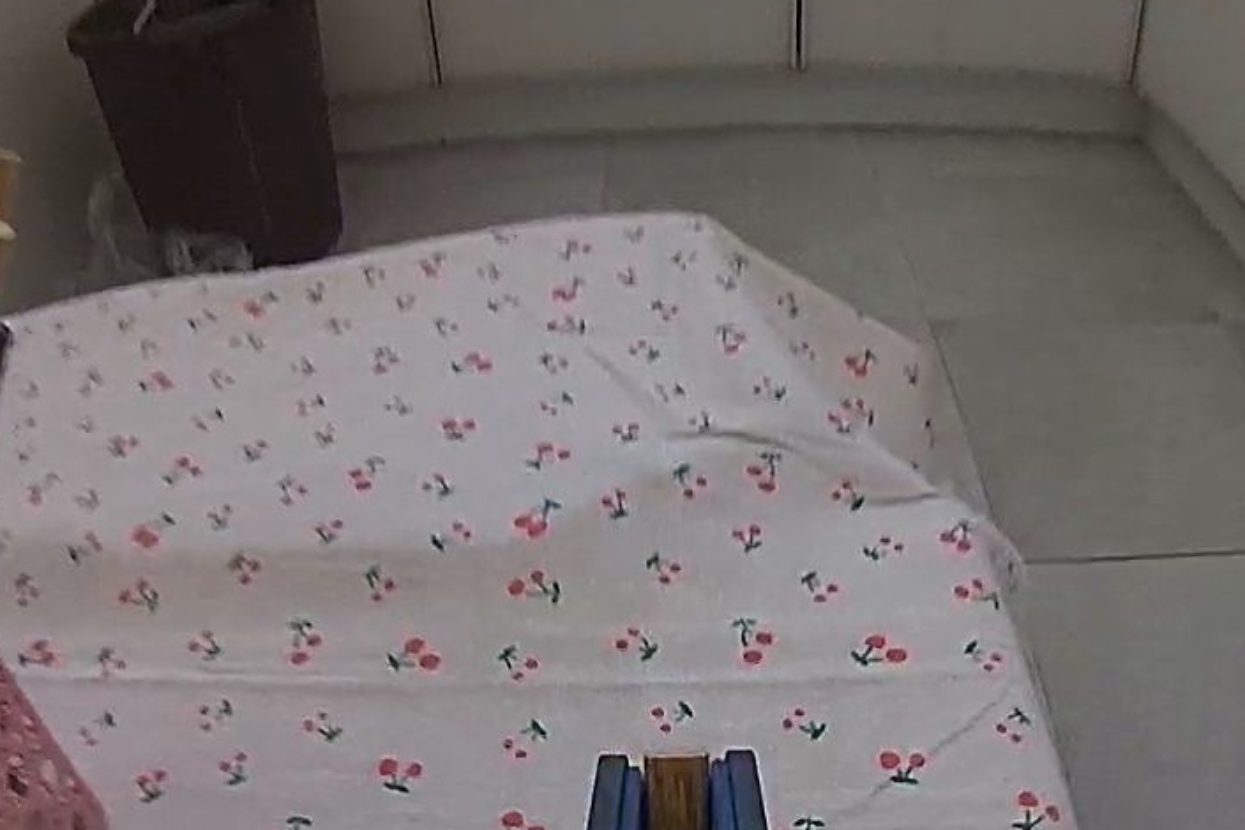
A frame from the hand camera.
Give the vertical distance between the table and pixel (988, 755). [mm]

0 millimetres

